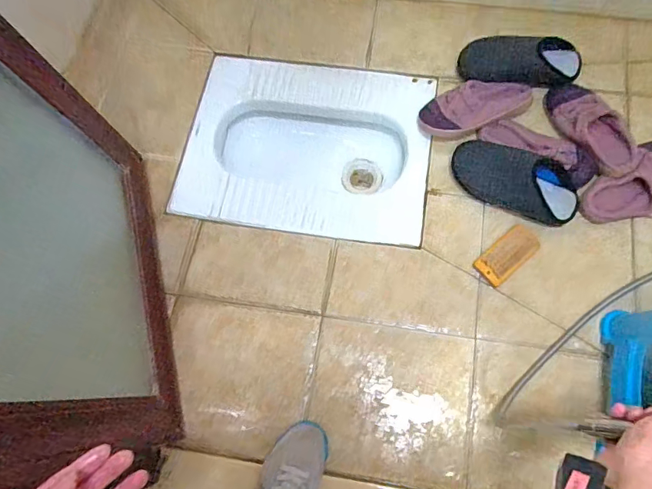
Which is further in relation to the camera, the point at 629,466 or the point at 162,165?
the point at 162,165

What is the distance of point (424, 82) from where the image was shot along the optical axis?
3.340 ft

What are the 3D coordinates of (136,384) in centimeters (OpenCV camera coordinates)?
(-29.9, 22.1, 73.3)

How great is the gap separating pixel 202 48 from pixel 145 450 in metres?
0.845

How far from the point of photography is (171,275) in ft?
3.006

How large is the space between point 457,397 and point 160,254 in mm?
640

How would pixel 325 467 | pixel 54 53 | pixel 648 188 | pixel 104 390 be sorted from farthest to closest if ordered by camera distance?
pixel 54 53 → pixel 648 188 → pixel 325 467 → pixel 104 390

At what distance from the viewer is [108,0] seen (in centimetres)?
106.1

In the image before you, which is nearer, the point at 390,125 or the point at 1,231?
the point at 1,231

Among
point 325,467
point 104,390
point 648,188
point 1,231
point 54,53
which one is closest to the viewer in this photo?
point 1,231

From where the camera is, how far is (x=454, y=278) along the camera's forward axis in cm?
88.0

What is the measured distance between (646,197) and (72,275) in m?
1.016

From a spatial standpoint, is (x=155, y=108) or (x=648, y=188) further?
(x=155, y=108)

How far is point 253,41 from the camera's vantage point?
3.486 feet

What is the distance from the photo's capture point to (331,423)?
0.815 meters

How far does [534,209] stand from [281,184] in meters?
0.520

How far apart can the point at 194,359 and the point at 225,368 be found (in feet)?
0.201

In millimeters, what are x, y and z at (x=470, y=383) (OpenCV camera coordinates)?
(267, 255, 808)

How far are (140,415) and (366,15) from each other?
96.2cm

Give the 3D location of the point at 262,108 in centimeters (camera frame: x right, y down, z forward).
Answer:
(-14.3, -31.1, 103.9)

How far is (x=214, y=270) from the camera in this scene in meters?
0.919

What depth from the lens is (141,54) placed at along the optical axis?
3.453 ft

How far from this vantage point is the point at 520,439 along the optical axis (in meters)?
0.756
